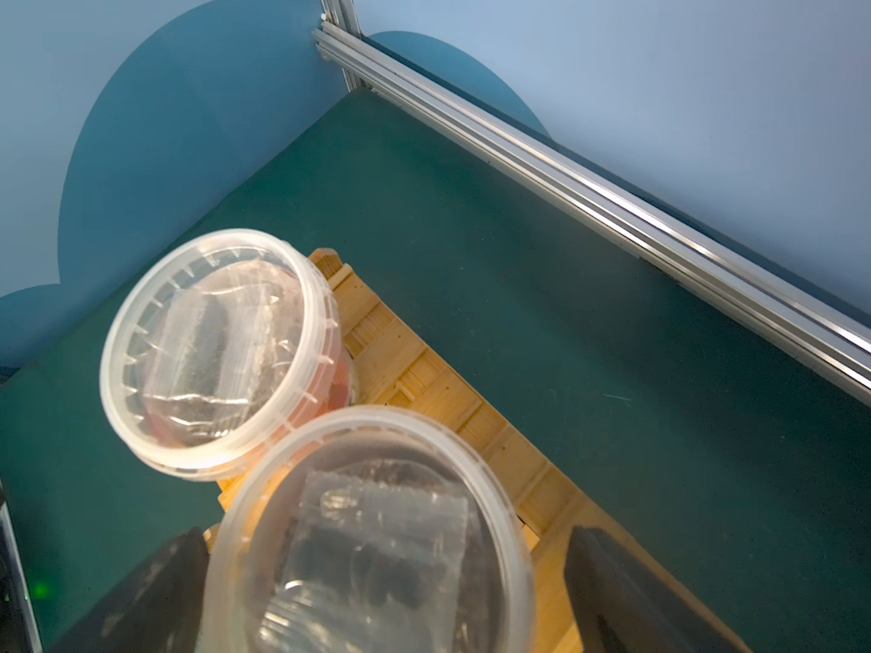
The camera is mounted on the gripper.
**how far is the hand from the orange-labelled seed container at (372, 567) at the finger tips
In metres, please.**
approx. 0.010 m

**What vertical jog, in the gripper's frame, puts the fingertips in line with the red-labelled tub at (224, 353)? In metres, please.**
0.028 m up

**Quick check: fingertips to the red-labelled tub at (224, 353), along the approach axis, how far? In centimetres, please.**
approx. 3.8 cm

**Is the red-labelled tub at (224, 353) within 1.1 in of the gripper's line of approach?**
no

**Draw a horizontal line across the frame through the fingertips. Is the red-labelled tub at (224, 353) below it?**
no

